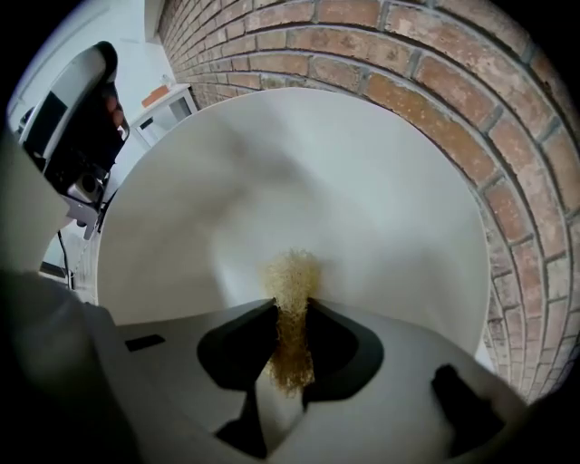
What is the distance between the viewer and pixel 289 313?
0.091m

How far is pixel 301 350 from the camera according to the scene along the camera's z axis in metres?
0.086

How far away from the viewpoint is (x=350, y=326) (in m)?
0.057

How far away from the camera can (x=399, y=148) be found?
11.8cm

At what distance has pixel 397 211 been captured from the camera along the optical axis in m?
0.119

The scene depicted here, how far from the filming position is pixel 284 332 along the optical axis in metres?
0.089

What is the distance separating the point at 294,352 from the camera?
0.086m

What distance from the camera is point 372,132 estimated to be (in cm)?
12.5

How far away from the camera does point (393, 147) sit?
12.0cm
